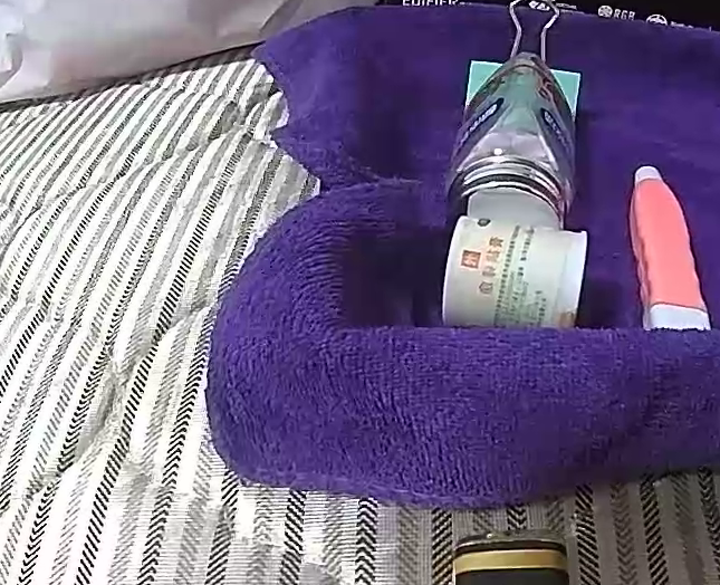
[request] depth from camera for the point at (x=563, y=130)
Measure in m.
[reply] ~0.198 m.
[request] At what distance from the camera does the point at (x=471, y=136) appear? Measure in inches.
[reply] ~7.7 in.
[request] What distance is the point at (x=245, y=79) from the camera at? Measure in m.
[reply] ~0.319 m.
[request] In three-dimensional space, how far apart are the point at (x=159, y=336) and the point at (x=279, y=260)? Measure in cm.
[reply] ~6.3 cm.
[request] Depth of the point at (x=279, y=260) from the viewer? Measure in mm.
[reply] ~144 mm.
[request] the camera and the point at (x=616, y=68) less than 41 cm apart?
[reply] Yes.
